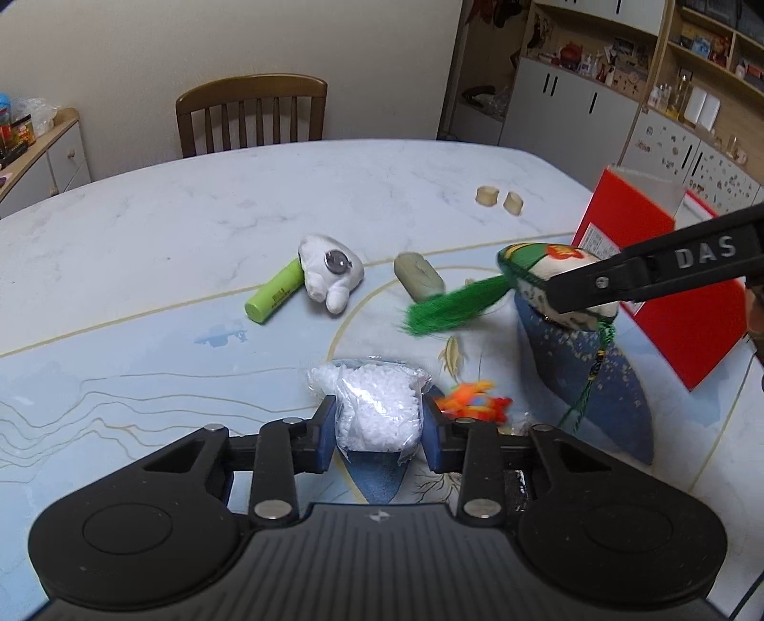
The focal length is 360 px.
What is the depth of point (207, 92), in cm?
76.7
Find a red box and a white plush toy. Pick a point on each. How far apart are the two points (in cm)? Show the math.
Red box: pixel (685, 335), depth ≈ 23.5 cm
White plush toy: pixel (333, 268), depth ≈ 24.2 cm
Offset across the image ≈ 31.3 cm
Depth offset = 24.2 - 23.5 = 0.7 cm
Distance = √(offset across the image² + depth offset²) = √(31.3² + 0.7²) = 31.3 cm
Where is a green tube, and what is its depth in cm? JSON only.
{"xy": [290, 279], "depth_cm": 24.6}
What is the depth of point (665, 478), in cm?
17.7
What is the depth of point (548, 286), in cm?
15.0
